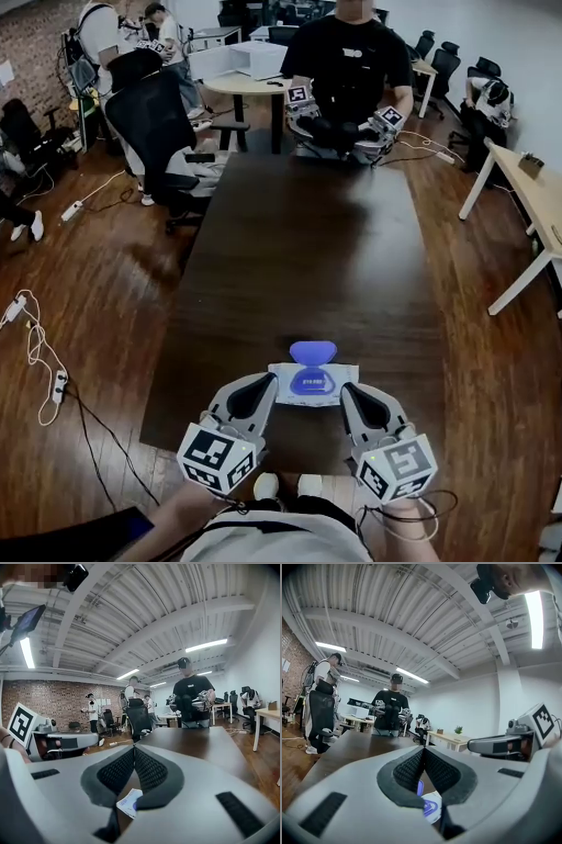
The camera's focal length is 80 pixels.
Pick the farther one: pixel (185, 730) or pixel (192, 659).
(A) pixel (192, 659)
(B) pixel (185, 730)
A
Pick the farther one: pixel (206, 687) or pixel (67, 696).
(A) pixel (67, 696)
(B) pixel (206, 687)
A
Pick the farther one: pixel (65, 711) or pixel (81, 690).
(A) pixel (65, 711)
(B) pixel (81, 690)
B
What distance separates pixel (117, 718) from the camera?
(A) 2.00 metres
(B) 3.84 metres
B
